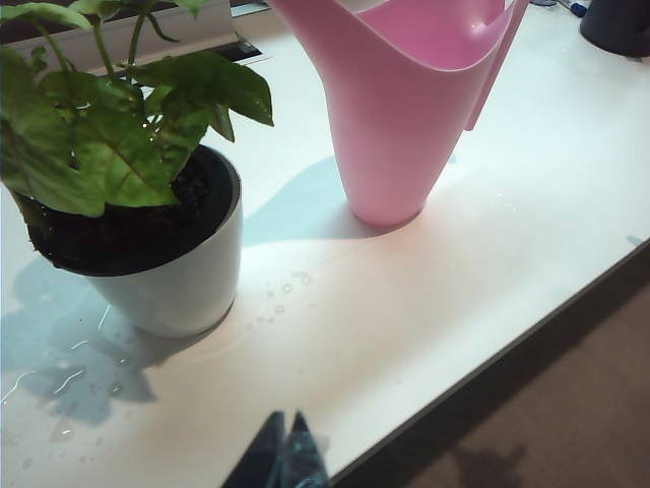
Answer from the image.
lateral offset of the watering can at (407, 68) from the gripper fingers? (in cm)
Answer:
right by 5.6 centimeters
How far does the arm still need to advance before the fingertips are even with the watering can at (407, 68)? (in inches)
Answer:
10.4 inches
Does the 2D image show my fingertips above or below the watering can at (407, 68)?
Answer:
below
